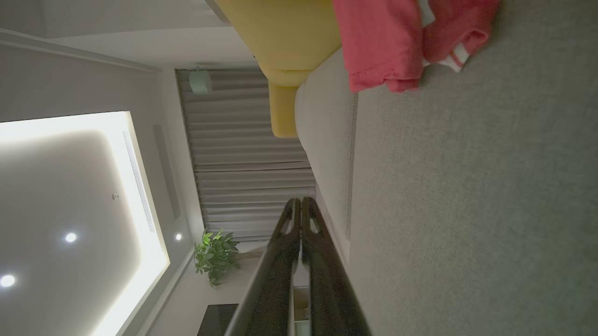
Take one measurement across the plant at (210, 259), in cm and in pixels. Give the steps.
Real size ~ 58.0 cm
Opposite edges: (195, 261), (235, 256)
Size in the image = sqrt((235 - 195)**2 + (261 - 256)**2) = 40 px
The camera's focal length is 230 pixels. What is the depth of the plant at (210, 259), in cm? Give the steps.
Distance = focal length * real size / size in the image = 230 * 58.0 / 40 = 333.5 cm
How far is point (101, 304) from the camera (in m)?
2.155
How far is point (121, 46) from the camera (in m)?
1.898
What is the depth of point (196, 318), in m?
2.744
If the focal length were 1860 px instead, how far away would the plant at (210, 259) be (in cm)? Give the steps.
Distance = focal length * real size / size in the image = 1860 * 58.0 / 40 = 2697.0 cm
